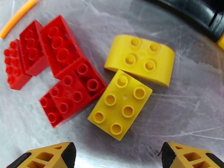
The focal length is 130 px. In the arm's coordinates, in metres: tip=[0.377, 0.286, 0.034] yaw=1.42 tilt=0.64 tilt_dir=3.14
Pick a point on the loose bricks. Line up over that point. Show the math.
Loose bricks: at (120, 105)
Going straight down, the gripper lands at: (122, 141)
Offset right in the picture ≈ 0.000 m
Offset up in the picture ≈ 0.034 m
Picture right, in the arm's axes = (cos(yaw), sin(yaw)) = (cos(1.42), sin(1.42)) = (0.150, 0.989)
Picture up, in the arm's axes = (-sin(yaw), cos(yaw)) = (-0.989, 0.150)
Move = offset right · picture right + offset up · picture up = 0.000 · (0.150, 0.989) + 0.034 · (-0.989, 0.150) = (-0.034, 0.005) m
New position = tip + move = (0.377, 0.286) + (-0.034, 0.005) = (0.343, 0.291) m
Length of the move = √((-0.034)² + 0.005²) = 0.034 m
Lined up to begin with (within 0.02 m)? 0.034 ≥ 0.02, so no
